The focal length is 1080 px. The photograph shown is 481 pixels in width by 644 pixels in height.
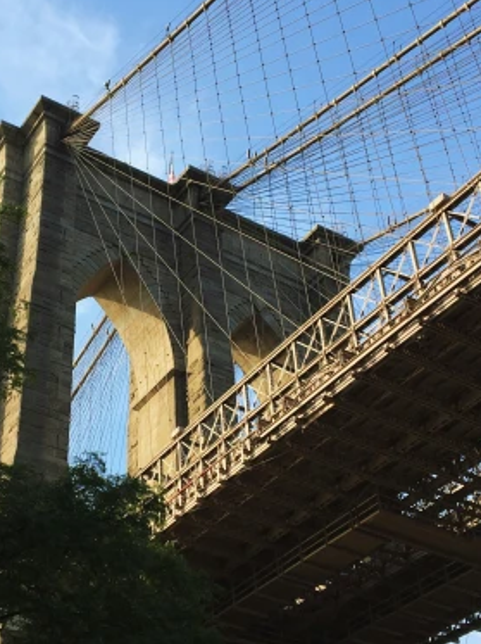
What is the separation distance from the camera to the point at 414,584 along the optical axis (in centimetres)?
1902

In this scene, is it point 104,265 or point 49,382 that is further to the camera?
point 104,265

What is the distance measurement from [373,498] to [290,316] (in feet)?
46.3

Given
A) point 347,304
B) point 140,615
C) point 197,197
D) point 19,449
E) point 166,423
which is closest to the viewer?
point 140,615

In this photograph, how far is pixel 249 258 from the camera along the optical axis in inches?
1229

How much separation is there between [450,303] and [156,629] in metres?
6.09

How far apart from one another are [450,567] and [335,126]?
12.2 meters

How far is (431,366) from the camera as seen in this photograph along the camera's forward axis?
1483cm

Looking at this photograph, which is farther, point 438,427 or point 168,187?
point 168,187

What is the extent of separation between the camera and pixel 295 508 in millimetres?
18041

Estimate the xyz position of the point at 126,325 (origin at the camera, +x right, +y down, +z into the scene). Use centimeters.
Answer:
(-308, 9, 2916)

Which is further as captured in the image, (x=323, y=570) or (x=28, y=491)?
(x=323, y=570)

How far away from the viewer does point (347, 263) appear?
33.8 m

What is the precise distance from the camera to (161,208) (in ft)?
101

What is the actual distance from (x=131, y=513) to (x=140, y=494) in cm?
46

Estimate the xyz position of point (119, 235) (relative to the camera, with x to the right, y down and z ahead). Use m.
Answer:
(-3.15, -2.25, 28.12)

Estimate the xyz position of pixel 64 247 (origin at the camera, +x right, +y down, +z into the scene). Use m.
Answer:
(-4.12, -1.74, 25.13)

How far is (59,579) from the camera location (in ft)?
33.6

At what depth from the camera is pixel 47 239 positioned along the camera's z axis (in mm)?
24871

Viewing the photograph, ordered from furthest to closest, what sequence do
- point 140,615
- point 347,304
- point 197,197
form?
1. point 197,197
2. point 347,304
3. point 140,615

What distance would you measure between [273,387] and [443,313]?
3.95m

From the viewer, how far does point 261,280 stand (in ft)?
102

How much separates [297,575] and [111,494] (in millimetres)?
8752
